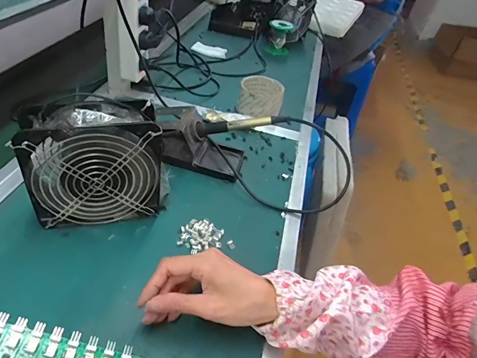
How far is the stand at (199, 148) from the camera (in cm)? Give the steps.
Endpoints: (162, 129), (243, 153)
Physical span ≈ 13.1 cm
Apparent span = √((243 - 162)² + (153 - 129)²) = 84 px
Focal length ≈ 340 px
Distance from the camera = focal length × physical span / apparent span = 340 × 13.1 / 84 = 53.0 cm
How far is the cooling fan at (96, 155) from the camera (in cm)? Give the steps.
Endpoints: (7, 145), (161, 145)
Physical span ≈ 18.5 cm
Apparent span = 161 - 7 = 154 px
Distance from the camera = focal length × physical span / apparent span = 340 × 18.5 / 154 = 40.8 cm
